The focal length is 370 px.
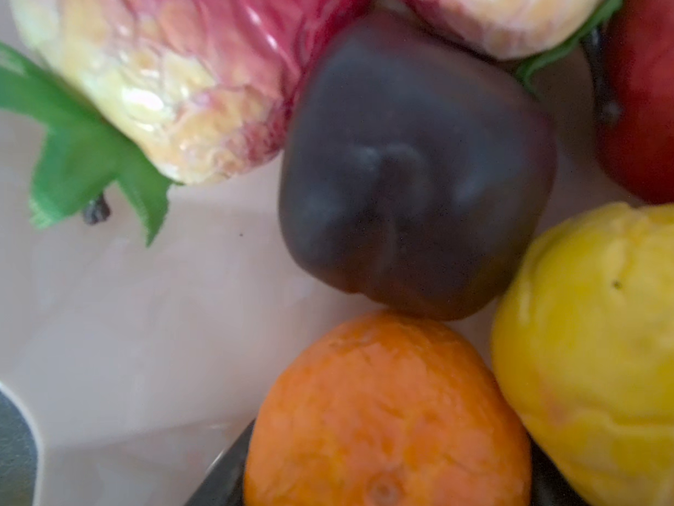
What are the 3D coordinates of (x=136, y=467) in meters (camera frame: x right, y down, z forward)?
(-0.048, 0.049, 0.102)

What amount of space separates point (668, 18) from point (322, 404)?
8.7 cm

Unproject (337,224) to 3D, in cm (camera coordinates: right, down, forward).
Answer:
(0.1, -0.5, 6.4)

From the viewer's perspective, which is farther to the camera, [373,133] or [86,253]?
[86,253]

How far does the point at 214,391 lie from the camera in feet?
0.37

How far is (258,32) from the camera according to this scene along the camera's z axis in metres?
0.07

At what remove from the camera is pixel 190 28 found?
0.06 meters

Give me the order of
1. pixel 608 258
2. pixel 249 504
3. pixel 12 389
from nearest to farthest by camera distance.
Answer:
pixel 608 258, pixel 249 504, pixel 12 389

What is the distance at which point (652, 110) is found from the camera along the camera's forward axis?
0.197 ft

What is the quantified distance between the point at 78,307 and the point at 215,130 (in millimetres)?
64

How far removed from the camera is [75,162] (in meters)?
0.07

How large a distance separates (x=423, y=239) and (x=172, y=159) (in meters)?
0.05

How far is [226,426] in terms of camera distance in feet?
0.36

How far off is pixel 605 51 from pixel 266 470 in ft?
0.33

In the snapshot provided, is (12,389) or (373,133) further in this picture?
(12,389)

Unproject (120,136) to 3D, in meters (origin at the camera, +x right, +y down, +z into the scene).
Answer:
(-0.040, -0.021, 0.075)

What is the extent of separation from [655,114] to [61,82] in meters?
0.11

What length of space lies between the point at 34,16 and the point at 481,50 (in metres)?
0.08

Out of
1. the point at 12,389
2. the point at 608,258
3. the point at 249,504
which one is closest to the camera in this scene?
the point at 608,258

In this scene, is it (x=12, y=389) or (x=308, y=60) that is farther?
(x=12, y=389)

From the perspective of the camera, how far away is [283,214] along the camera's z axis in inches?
2.73

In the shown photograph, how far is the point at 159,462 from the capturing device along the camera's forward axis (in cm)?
10.4

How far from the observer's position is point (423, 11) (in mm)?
67
